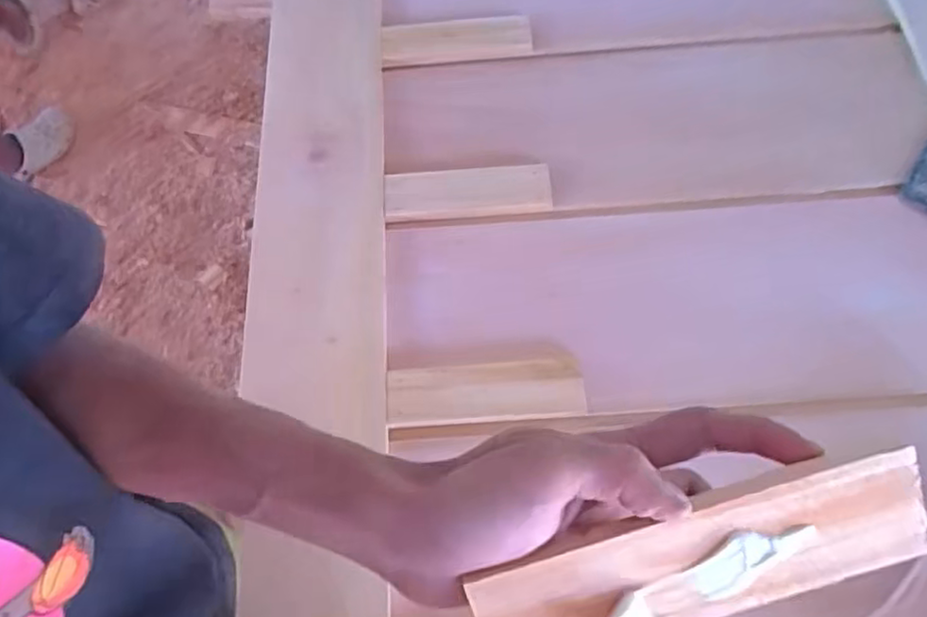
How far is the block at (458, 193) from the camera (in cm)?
69.0
